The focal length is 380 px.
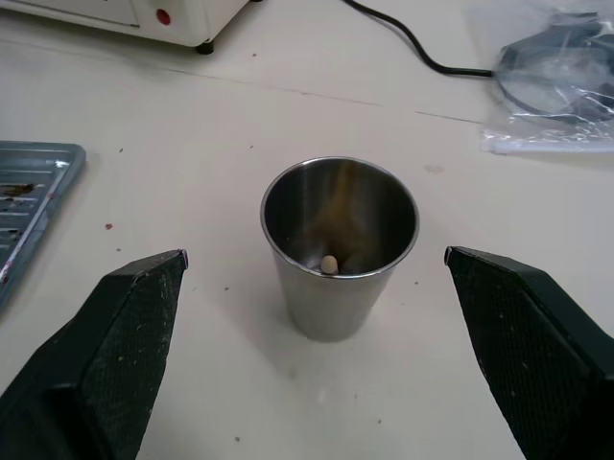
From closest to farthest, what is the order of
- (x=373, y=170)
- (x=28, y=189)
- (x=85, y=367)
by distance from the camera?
(x=85, y=367) < (x=373, y=170) < (x=28, y=189)

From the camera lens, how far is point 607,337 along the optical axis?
2.37 inches

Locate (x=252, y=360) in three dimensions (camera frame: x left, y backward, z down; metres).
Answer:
(0.027, -0.204, 0.071)

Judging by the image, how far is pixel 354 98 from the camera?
1.134 feet

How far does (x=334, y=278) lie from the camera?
0.138 metres

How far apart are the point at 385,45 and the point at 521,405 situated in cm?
40.0

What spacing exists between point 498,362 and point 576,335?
20 mm

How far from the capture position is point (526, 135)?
1.017ft

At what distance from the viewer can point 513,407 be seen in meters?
0.072

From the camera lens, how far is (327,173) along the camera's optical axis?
0.176 meters

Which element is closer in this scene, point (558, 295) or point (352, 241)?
point (558, 295)

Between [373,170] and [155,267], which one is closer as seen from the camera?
[155,267]

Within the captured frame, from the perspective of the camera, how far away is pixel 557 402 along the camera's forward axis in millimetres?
62

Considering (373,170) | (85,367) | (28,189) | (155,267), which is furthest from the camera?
(28,189)

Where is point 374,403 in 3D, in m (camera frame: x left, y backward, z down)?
(-0.036, -0.186, 0.086)

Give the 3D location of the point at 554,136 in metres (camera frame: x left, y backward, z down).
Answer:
(-0.206, -0.305, -0.076)

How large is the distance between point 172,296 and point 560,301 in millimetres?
82

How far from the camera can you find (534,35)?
1.207 ft

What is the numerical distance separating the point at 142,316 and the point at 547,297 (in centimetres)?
7.6

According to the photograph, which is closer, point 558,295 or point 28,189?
point 558,295

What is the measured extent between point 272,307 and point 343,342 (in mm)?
45

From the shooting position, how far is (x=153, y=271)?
8.2 centimetres

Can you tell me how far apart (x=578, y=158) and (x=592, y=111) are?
50 mm
